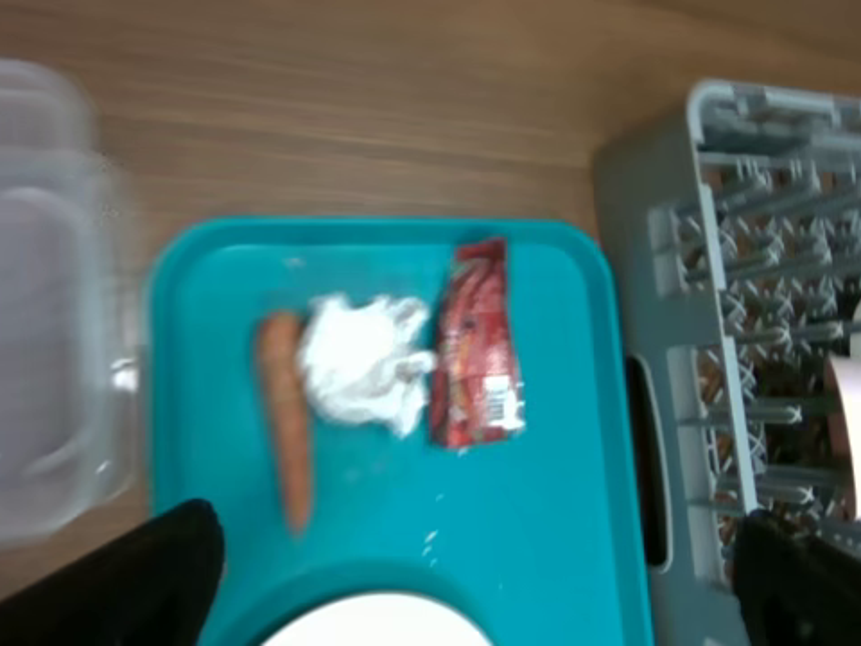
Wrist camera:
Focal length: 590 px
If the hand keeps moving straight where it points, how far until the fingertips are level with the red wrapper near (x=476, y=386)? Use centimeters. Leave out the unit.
24.5

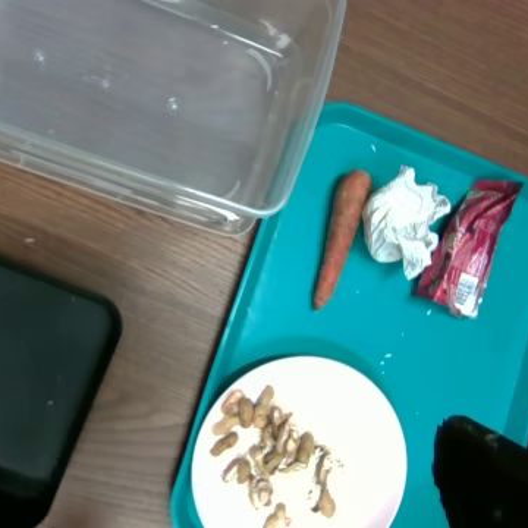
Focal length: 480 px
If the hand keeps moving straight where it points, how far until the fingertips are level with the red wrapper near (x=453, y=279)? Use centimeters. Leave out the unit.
30.5

